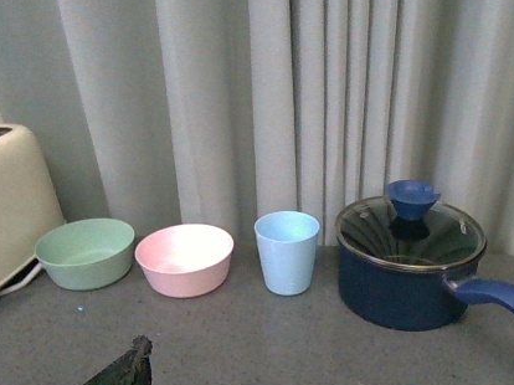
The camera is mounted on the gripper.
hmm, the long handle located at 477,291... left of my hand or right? Easy: right.
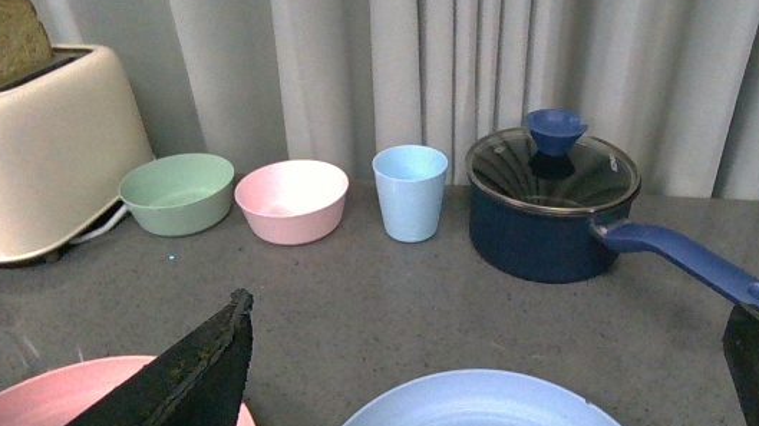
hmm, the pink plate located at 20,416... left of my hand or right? Easy: left.
